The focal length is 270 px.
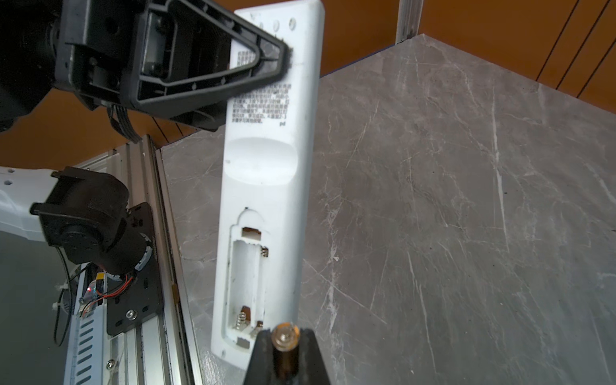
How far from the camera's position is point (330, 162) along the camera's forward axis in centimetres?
46.9

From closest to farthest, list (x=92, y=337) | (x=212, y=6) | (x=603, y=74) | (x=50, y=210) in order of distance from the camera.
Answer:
(x=212, y=6) → (x=50, y=210) → (x=92, y=337) → (x=603, y=74)

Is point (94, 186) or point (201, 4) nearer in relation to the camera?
point (201, 4)

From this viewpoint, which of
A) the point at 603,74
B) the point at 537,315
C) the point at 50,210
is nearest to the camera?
the point at 50,210

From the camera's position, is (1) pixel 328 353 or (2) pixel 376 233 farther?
(2) pixel 376 233

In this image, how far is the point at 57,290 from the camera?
376mm

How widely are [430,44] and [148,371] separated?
0.81 m

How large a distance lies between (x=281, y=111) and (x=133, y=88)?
7.8 centimetres

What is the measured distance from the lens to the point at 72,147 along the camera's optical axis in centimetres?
54.3

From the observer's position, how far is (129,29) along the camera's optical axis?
0.13 metres

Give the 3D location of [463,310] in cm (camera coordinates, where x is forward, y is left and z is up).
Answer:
(30.5, -16.9, -12.1)

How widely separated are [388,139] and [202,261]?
14.26 inches

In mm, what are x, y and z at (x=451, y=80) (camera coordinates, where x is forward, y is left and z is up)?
(568, -294, 216)

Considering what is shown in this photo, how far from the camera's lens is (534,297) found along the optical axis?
12.02 inches

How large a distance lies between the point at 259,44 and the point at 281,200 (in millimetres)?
72

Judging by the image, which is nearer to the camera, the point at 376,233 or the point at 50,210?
the point at 50,210

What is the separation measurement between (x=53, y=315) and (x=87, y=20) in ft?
1.37

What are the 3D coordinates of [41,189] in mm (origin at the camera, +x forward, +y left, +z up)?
(273, 289, 3)

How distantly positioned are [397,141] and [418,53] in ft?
1.00

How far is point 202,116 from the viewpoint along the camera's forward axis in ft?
0.56

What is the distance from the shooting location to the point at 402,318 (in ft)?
1.00

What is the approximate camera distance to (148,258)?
38.3 cm

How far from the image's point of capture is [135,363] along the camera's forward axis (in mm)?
308
